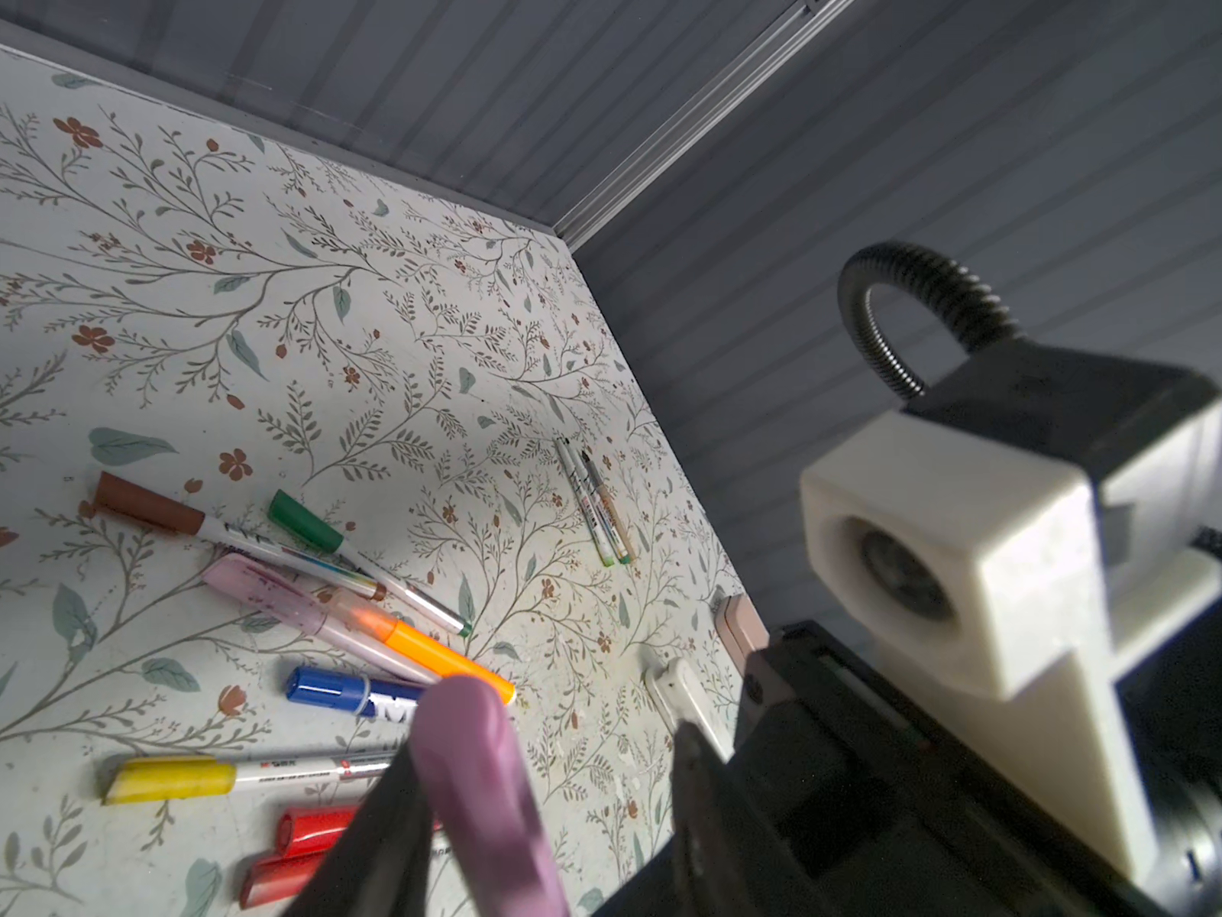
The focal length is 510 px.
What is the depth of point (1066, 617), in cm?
6.6
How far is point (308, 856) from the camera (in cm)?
21.7
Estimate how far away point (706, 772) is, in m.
0.078
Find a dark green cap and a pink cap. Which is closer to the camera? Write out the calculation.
Dark green cap: pixel (292, 517), depth ~ 27.5 cm
Pink cap: pixel (466, 743), depth ~ 6.3 cm
Depths: 6.3 < 27.5
Closer to the camera: pink cap
